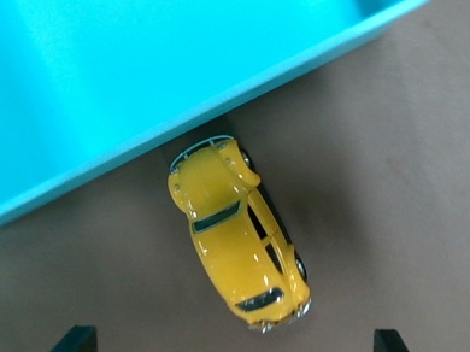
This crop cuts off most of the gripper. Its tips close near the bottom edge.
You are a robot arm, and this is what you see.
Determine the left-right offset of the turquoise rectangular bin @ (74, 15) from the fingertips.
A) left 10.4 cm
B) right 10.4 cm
A)
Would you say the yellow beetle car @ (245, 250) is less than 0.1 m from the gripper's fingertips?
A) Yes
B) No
A)
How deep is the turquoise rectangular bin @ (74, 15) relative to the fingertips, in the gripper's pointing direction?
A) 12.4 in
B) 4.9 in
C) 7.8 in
B)
